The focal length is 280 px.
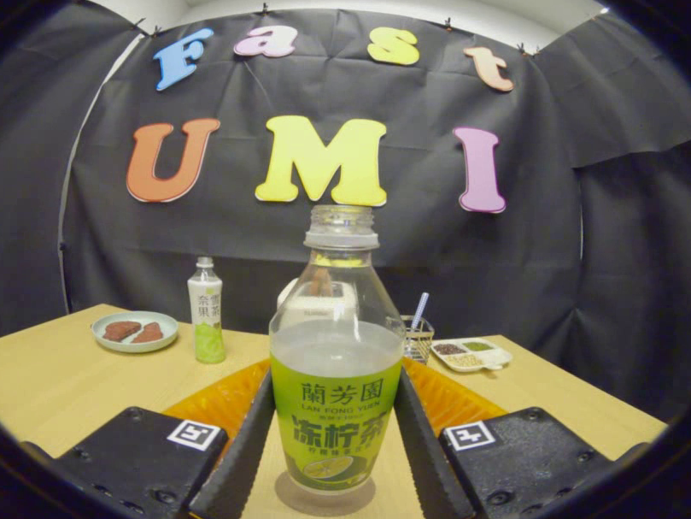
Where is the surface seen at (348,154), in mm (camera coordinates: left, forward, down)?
(-10, 689, -322)

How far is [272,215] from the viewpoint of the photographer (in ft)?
2.21

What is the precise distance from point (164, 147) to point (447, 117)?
2.884 feet

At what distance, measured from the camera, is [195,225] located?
2.141 ft

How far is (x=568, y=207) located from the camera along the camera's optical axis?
0.69 meters

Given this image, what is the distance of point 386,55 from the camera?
0.69 meters

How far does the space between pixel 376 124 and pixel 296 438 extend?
0.81 m

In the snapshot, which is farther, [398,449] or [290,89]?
[290,89]

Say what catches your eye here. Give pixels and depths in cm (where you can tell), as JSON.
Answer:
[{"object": "table", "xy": [41, 384]}, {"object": "striped straw", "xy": [419, 310], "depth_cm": 53.4}, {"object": "bottle", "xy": [336, 366], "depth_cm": 9.8}]

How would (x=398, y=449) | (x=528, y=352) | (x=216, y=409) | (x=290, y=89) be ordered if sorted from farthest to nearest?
(x=290, y=89) > (x=528, y=352) > (x=398, y=449) > (x=216, y=409)

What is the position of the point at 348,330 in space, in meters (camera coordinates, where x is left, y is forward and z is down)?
(-0.001, 0.105, 0.032)

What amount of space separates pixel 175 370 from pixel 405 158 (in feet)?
2.55

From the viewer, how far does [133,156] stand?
0.62 meters

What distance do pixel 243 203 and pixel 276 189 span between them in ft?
0.32

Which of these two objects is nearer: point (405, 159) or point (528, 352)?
point (528, 352)

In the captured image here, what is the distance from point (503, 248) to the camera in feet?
2.32

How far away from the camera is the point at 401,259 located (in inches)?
27.38

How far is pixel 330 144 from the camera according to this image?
0.69m
